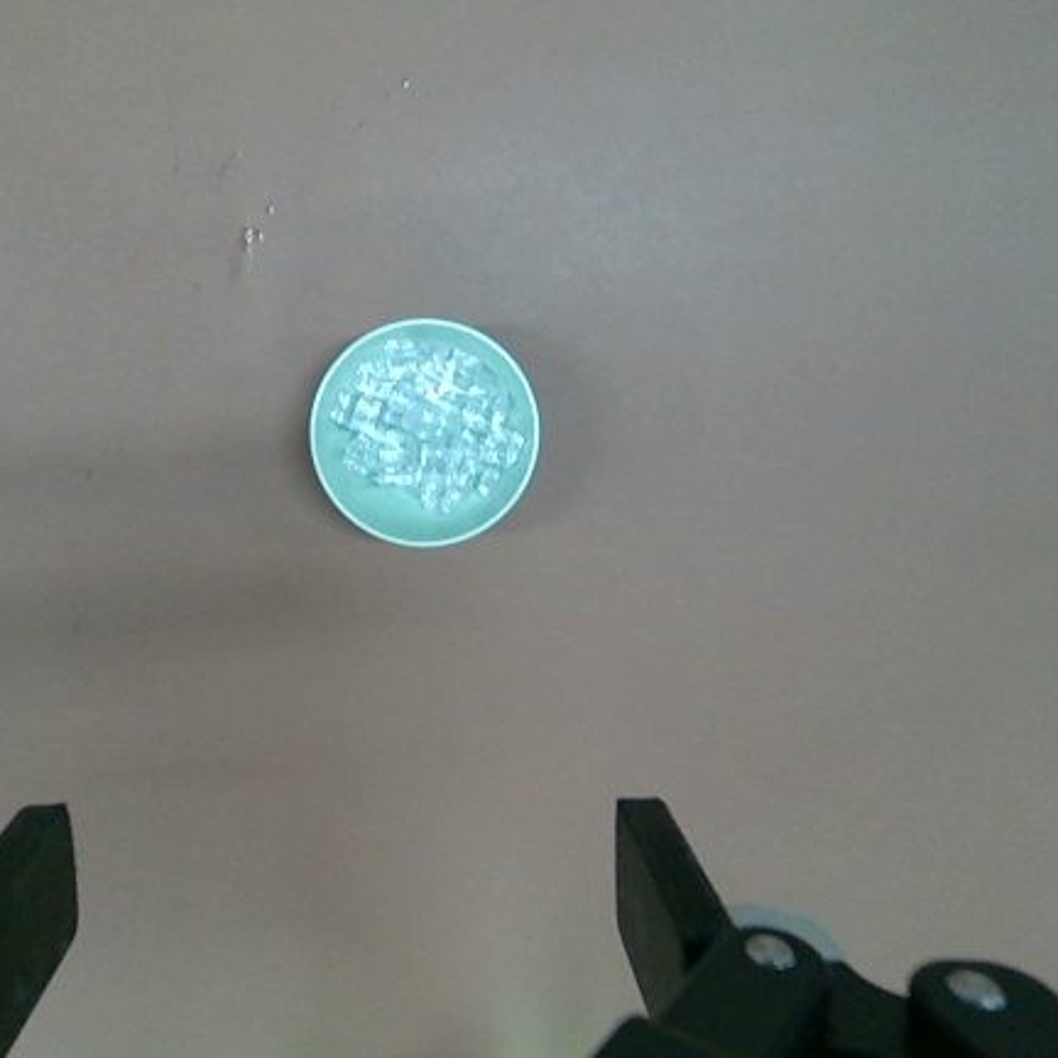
1. Check whether the width of the bowl is under 90 millimetres.
1. Yes
2. No
2.
2. Check whether the width of the ice is under 50 millimetres.
1. Yes
2. No
2.
3. Say the depth of the bowl.
1. 1169 millimetres
2. 290 millimetres
3. 582 millimetres
3.
